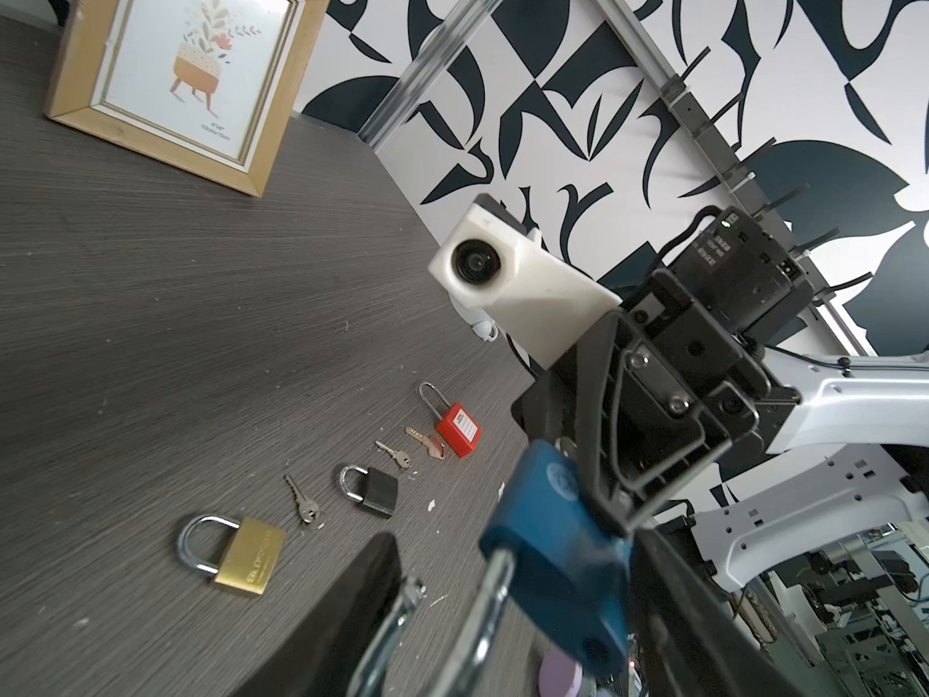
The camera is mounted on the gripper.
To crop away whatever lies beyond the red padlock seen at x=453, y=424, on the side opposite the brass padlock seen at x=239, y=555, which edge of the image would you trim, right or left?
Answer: right
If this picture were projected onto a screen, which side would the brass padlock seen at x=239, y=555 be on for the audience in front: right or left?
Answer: left
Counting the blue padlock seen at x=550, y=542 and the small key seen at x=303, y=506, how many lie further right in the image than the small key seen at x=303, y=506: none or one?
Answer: one
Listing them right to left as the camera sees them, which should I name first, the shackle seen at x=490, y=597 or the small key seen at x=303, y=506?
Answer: the shackle
